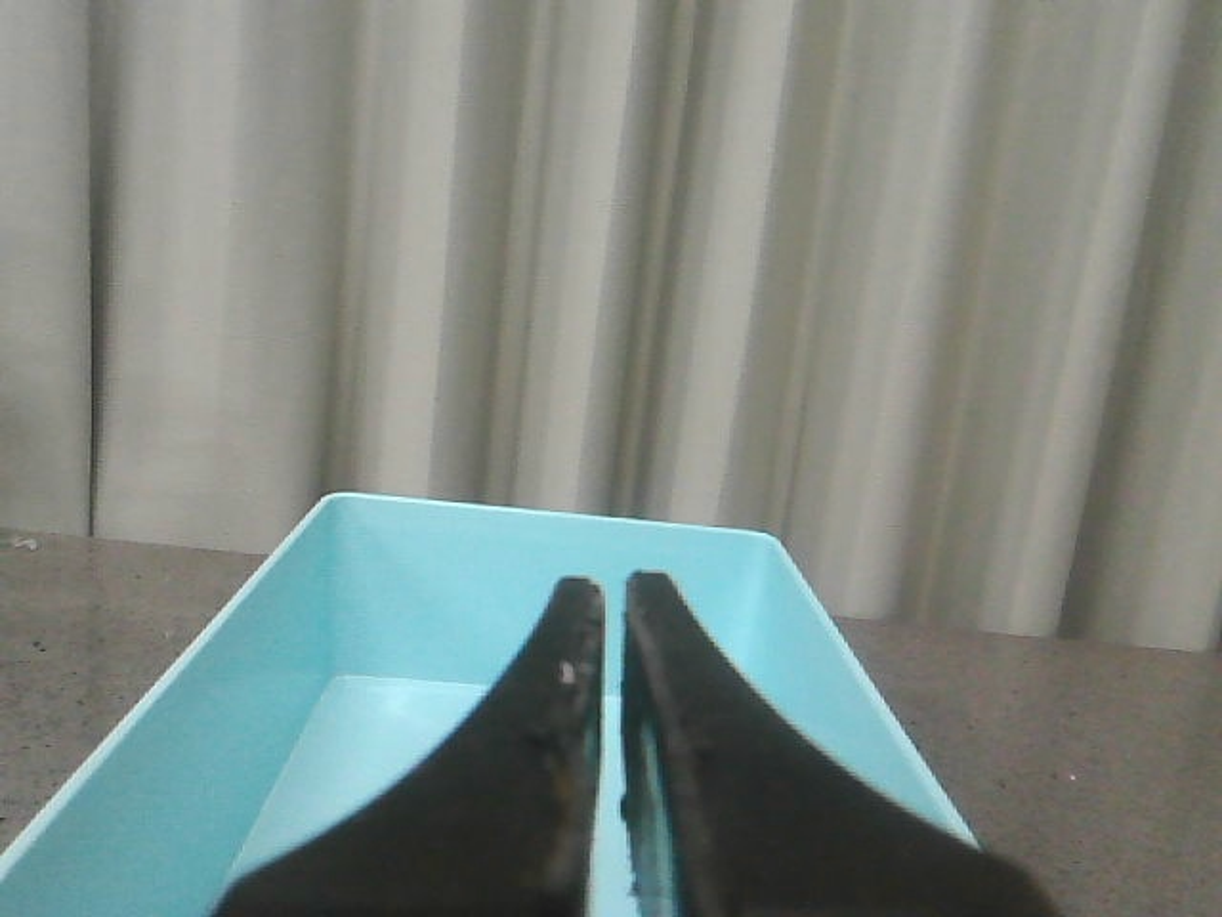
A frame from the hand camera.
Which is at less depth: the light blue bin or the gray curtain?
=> the light blue bin
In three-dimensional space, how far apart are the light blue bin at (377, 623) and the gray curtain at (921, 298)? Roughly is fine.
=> 42 centimeters
